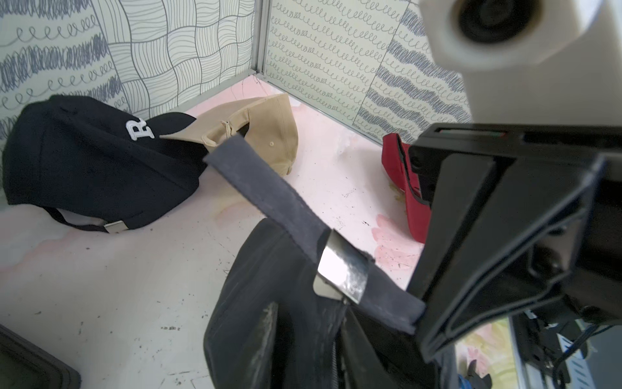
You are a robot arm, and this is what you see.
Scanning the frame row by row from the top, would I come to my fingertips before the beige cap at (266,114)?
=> No.
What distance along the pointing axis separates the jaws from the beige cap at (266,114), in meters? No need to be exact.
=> About 0.35 meters.
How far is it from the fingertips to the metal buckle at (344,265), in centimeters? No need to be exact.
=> About 4 centimeters.
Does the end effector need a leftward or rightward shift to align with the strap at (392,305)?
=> Right.
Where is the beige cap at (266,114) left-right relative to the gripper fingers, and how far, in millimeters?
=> Left 73 millimeters.
